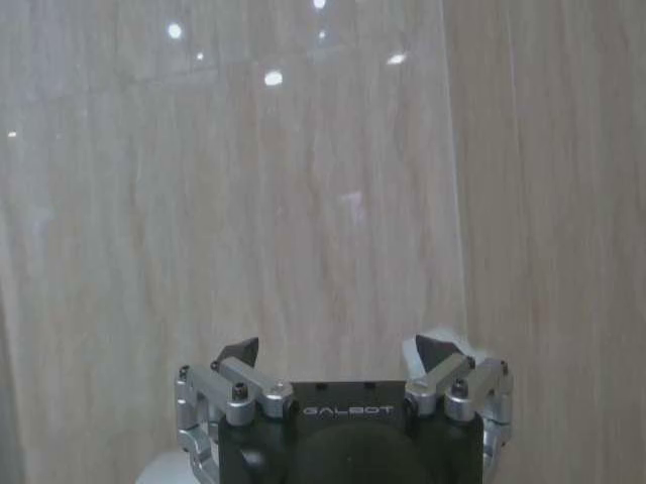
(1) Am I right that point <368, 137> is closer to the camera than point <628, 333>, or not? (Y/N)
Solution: N
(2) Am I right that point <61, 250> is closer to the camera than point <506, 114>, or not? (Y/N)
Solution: N
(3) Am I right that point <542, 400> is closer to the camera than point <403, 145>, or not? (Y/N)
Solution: Y
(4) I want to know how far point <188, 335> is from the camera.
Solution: approx. 75.3 cm
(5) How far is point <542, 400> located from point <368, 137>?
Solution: approx. 47.4 cm
